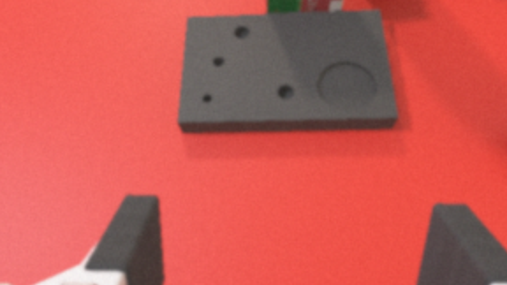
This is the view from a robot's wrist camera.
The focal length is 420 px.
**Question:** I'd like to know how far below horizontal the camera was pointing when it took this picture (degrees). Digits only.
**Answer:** 66

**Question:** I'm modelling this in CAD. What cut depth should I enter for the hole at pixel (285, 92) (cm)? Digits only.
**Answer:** 0.8

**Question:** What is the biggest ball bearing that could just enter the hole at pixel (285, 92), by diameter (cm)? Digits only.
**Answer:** 1.4

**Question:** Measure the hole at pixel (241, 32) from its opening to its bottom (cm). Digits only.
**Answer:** 0.7

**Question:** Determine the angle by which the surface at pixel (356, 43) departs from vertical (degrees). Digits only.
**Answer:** 90

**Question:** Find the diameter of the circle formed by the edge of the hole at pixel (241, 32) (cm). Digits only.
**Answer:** 1.4

